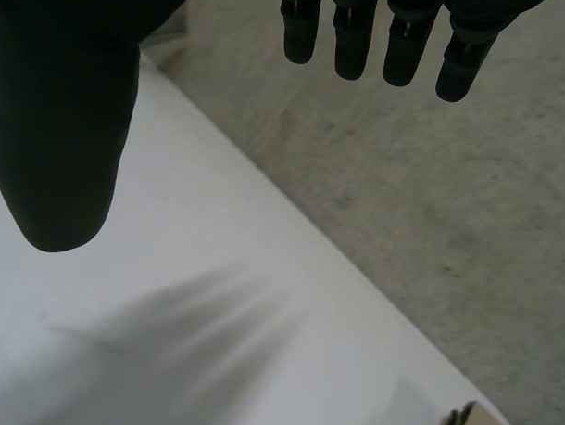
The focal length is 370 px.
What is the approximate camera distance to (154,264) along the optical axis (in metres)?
0.284

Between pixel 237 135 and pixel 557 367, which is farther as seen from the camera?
pixel 237 135

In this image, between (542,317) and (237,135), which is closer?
(542,317)

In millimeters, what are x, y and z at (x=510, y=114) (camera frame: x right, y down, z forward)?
(351, -150, 552)

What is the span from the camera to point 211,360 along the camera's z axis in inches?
9.75

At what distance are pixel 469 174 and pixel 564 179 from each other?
0.420ft

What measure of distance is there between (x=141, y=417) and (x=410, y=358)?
15.77 inches

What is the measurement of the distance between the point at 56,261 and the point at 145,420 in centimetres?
11.4

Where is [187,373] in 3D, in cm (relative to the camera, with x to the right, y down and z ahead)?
(-5.9, 10.0, 22.7)

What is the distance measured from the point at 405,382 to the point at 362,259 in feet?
0.846

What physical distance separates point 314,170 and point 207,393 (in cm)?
50.0

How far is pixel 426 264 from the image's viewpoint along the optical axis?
2.007 ft

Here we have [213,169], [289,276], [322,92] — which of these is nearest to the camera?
[289,276]

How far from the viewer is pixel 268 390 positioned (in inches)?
10.34

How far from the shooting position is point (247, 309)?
0.322 metres

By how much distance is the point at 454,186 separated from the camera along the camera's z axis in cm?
58.8

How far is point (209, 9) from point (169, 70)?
151mm

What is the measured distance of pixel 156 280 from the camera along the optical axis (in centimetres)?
27.3

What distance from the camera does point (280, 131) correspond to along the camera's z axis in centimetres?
69.7

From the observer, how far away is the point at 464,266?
589 millimetres

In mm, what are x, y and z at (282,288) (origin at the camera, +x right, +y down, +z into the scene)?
(0, 81, 395)

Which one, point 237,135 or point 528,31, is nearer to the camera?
point 528,31

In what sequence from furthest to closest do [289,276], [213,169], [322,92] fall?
[322,92] → [213,169] → [289,276]
